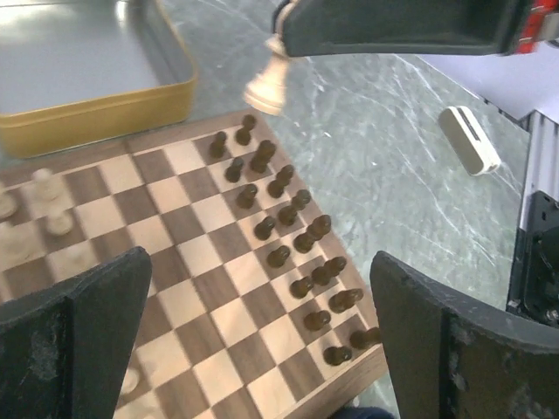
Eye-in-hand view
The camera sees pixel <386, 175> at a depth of 46.2 cm.
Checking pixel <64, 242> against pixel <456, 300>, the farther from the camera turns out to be pixel <64, 242>.
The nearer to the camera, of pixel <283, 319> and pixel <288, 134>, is pixel <283, 319>.
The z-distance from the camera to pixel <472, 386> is 7.3 cm.
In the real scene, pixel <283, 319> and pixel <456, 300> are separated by 23.3 cm, point to point.
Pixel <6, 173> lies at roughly 29.2 cm from the camera.
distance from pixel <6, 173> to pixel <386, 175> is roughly 38.6 cm
